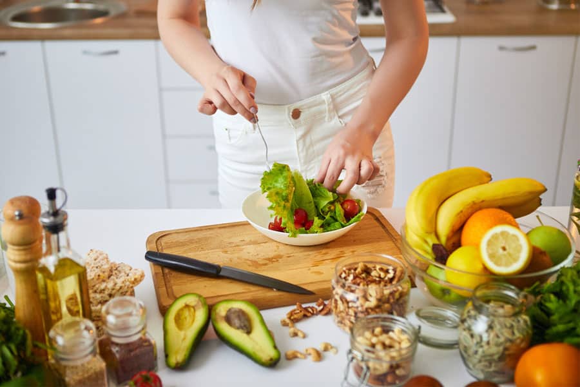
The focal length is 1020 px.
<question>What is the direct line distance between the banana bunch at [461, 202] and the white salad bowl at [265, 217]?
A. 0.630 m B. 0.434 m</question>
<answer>B. 0.434 m</answer>
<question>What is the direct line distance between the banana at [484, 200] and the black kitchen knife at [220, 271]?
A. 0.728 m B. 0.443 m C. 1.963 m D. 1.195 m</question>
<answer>B. 0.443 m</answer>
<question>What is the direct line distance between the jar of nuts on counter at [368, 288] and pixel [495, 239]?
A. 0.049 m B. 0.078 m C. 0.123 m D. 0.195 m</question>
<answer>D. 0.195 m</answer>
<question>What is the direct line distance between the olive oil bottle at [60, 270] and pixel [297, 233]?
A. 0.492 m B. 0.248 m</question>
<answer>A. 0.492 m</answer>
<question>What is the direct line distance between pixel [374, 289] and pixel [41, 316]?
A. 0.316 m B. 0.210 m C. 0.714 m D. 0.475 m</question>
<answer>D. 0.475 m</answer>
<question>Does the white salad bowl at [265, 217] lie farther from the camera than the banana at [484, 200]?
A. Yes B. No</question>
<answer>A. Yes</answer>
